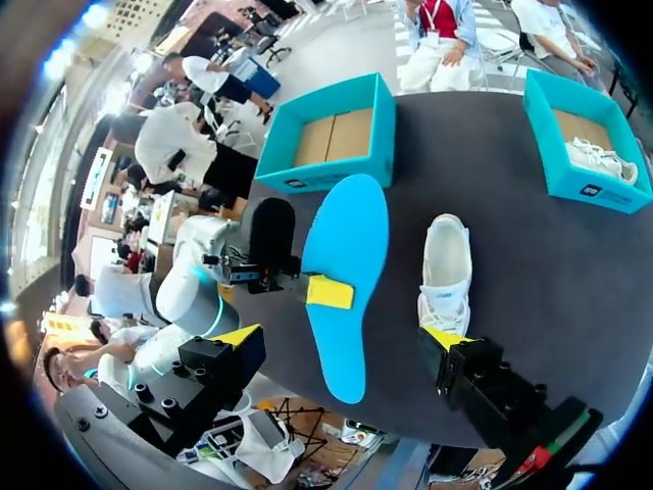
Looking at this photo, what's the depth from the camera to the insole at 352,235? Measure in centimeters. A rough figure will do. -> I'd estimate 20 centimeters.
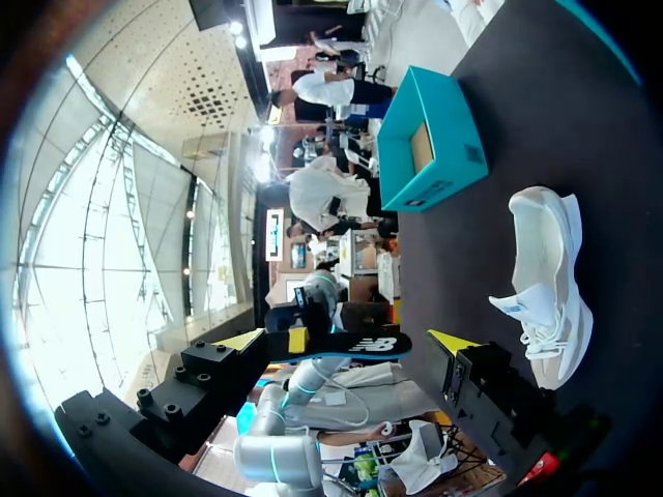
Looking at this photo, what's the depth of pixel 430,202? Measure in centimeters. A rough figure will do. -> I'd estimate 60 centimeters.
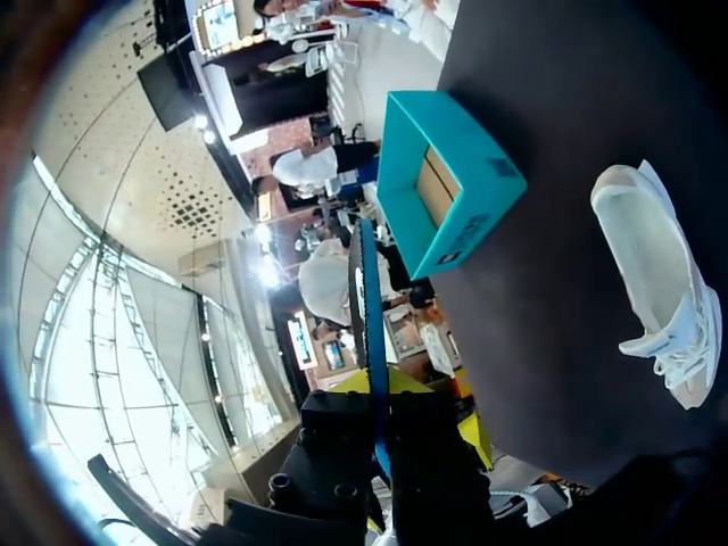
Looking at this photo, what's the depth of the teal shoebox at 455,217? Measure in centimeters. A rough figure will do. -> I'd estimate 35 centimeters.
